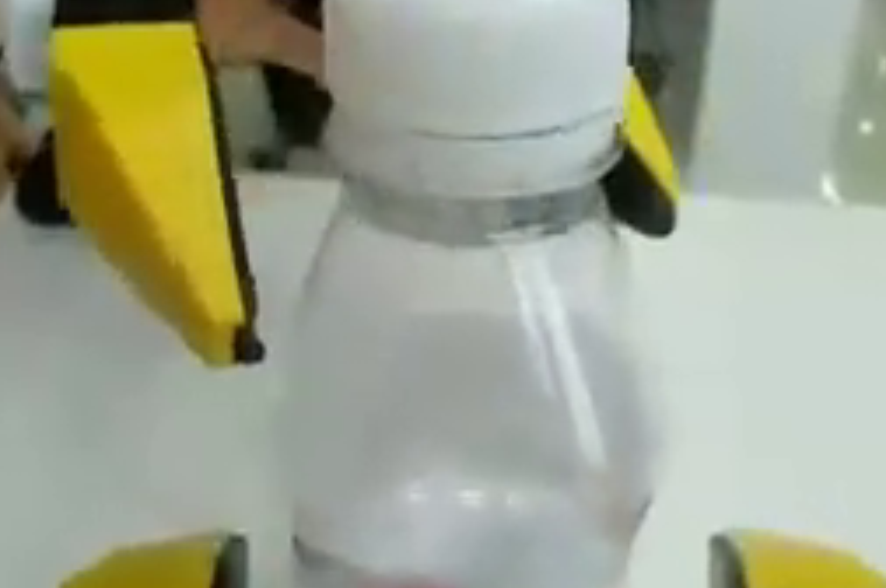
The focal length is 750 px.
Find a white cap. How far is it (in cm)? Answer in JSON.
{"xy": [474, 57], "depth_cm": 6.8}
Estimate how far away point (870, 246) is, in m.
0.365
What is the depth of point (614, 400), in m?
0.085
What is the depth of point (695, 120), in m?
1.900
